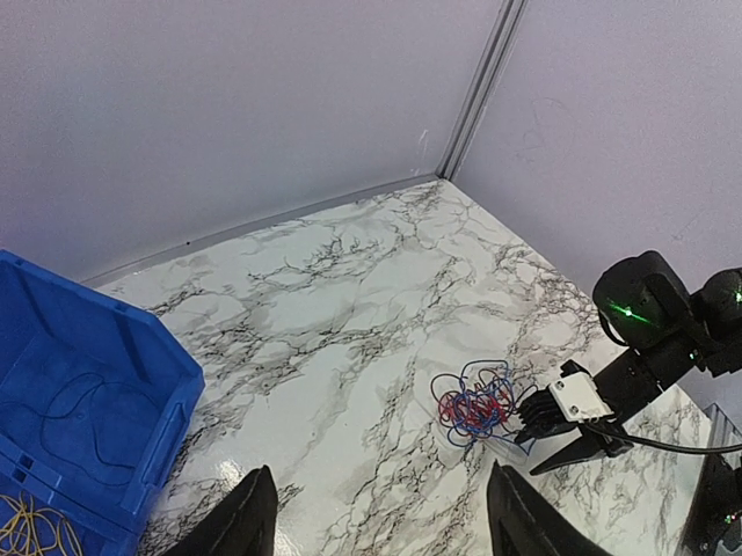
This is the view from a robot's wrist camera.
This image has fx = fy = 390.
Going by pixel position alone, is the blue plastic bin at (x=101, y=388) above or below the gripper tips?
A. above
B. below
A.
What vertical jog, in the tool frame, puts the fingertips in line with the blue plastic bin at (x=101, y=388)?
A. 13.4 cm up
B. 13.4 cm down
B.
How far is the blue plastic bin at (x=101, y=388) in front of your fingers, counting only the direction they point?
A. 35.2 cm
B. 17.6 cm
B.
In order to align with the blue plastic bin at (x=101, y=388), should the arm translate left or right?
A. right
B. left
B.
